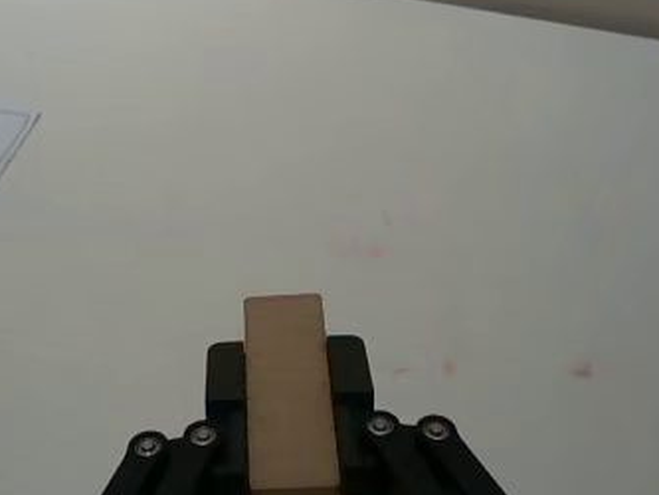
Input: Does the stamp at (285,410) or the spot at pixel (418,208) sit farther from the camera?
Output: spot at pixel (418,208)
Input: The spot at pixel (88,365) is how far from the camera? Give it in millimeters.
Output: 242
Input: For this image, determine the depth of the spot at pixel (618,58). Give it in millimeters.
Output: 388
Input: Looking from the camera, how much further away is the spot at pixel (420,74) than the spot at pixel (654,228)? Give it in millimeters.
Output: 54
Input: How far does the camera sit from the spot at pixel (337,82)? Give it in millimeters.
Output: 358
Input: Give me the direct distance from the spot at pixel (337,82) to the stamp at (285,410). Give it in millimeters.
Output: 232
Input: How far do you reckon the spot at pixel (618,58) is from the spot at pixel (654,228)? Give it in millimeters.
Output: 115
Input: What distance is there between the spot at pixel (418,208) and the spot at pixel (420,74)? Give it in millimeters.
Output: 90
